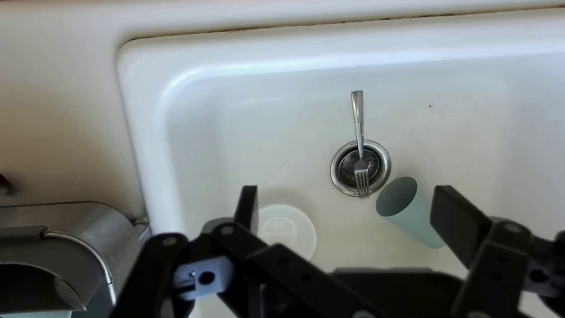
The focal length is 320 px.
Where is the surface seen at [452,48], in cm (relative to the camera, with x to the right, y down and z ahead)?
(18.8, -12.5, 36.0)

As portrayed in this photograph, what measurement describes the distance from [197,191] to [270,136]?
156 millimetres

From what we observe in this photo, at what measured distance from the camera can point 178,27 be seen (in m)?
0.360

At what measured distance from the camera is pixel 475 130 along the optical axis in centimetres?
56.0

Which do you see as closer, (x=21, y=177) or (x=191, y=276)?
(x=191, y=276)

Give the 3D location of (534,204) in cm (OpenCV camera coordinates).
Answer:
(45.2, 7.8, 58.4)

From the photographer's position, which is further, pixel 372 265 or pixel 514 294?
pixel 372 265

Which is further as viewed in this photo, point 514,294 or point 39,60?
point 39,60

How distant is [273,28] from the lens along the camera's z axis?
357 mm

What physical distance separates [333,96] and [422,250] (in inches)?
13.65

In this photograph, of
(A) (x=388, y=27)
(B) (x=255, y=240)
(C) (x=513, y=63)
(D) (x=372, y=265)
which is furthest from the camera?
(D) (x=372, y=265)

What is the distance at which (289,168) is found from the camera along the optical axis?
23.06 inches

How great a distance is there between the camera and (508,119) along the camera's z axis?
1.814 ft

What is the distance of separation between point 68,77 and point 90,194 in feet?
0.484

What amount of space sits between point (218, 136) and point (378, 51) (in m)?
0.306

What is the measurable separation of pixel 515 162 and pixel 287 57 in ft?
1.556

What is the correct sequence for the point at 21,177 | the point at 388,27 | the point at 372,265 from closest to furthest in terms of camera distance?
the point at 388,27 → the point at 21,177 → the point at 372,265

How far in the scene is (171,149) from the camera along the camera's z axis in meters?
0.404

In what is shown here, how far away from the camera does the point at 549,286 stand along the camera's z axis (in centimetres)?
11.3

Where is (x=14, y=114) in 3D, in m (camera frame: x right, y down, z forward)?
(-0.319, -0.055, 0.386)

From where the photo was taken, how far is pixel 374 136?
57.0 cm

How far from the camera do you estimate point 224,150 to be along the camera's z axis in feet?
1.866

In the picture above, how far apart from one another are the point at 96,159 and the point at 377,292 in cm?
41.0
